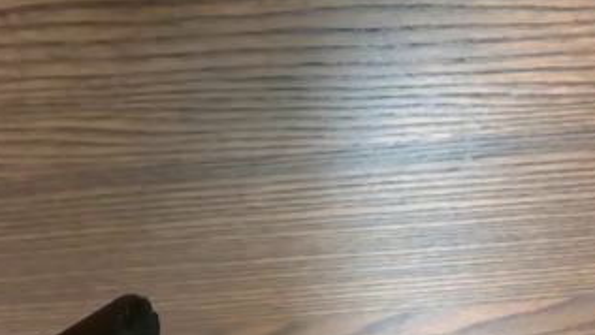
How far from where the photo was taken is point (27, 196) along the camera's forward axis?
0.734ft

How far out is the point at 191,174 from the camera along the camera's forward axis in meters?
0.215

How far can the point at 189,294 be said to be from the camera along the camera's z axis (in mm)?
256

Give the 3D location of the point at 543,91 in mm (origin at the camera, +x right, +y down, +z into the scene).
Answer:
(79, -24, 186)

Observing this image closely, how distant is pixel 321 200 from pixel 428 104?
54mm

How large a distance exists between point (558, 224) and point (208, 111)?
0.444ft

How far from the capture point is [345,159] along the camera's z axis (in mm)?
207

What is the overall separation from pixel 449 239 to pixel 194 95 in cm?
10.9

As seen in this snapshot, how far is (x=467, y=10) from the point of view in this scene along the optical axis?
0.169 meters

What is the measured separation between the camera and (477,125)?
0.195 metres

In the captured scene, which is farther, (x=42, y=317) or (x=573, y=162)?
(x=42, y=317)

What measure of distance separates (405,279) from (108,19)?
5.78 inches

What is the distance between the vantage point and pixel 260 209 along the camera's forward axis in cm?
22.4

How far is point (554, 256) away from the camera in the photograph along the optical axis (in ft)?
0.774

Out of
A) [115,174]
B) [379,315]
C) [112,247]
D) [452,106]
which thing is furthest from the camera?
[379,315]

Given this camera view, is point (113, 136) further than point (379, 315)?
No

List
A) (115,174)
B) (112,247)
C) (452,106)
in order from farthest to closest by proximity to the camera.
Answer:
(112,247)
(115,174)
(452,106)

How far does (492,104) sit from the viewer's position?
19.0cm

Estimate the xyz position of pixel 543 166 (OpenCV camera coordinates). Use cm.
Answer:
(8.6, 0.0, 20.6)

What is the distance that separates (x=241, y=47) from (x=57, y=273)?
0.125 metres

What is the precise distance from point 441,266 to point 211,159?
100 millimetres

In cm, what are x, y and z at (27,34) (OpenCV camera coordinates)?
(-7.6, -3.8, 18.3)

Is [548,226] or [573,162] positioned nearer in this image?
[573,162]
